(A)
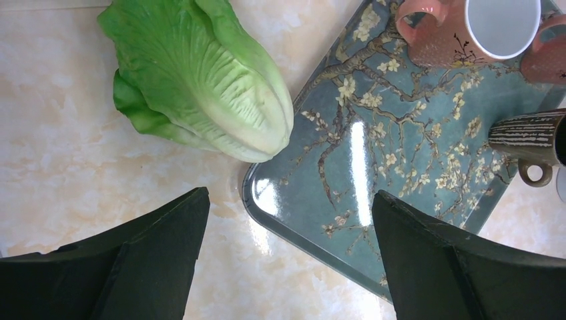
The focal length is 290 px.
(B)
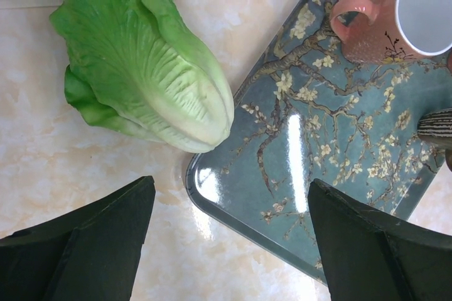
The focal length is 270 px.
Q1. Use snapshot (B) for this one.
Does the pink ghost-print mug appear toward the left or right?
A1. right

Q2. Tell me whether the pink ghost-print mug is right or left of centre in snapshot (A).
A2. right

